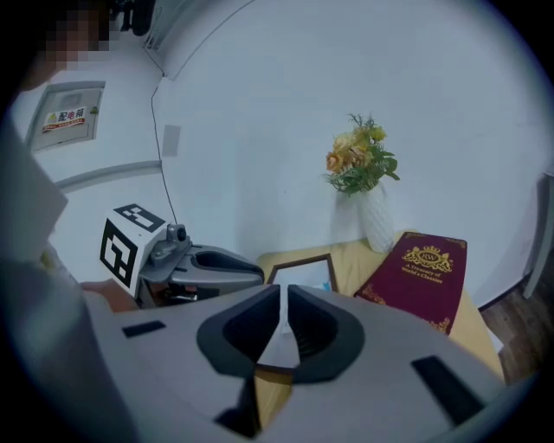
Q1. Distance of pixel column 208, row 260 relative to pixel column 305, row 147 (centimetres)? Just the number.
A1. 39.2

Q2. Distance of pixel column 232, row 131 relative to pixel column 336, row 266 (centimetres)? Just the number.
A2. 61.3

Q3. Distance of pixel column 160, row 174 relative to pixel column 284, row 166 (centimetres)? Just the number.
A3. 78.3

Q4. What is the distance between the camera and pixel column 208, row 260 (centimetres)? Just the number.
A4. 16.5

Q5. How far into the scene is pixel column 284, row 166, counting from the camera (centimetres)? Just the number.
A5. 41.9

